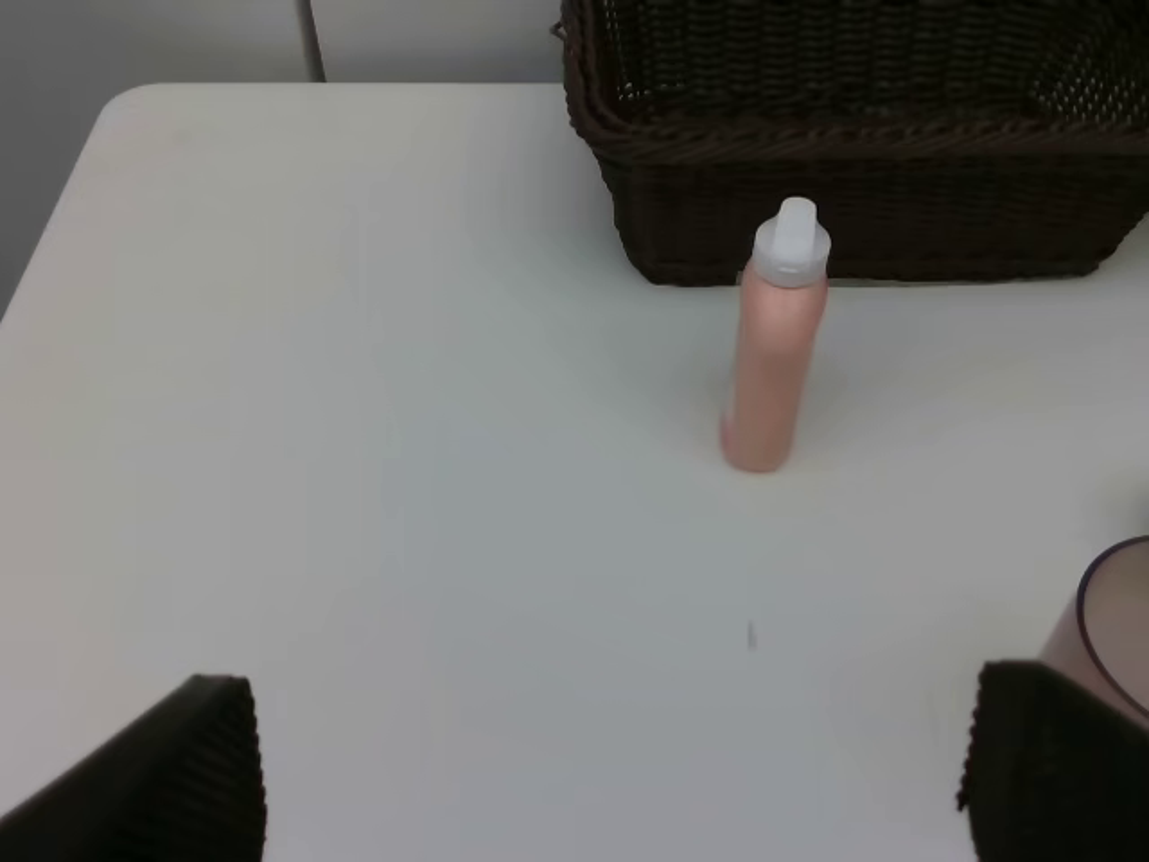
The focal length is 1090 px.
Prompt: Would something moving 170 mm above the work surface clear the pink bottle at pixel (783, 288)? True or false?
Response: True.

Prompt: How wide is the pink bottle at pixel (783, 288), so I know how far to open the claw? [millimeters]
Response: 29 mm.

